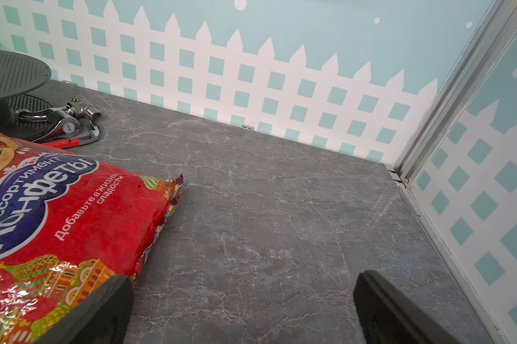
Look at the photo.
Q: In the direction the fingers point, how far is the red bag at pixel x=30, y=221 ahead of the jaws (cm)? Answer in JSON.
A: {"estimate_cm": 7.1}
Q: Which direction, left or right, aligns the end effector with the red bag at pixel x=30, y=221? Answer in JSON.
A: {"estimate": "left"}
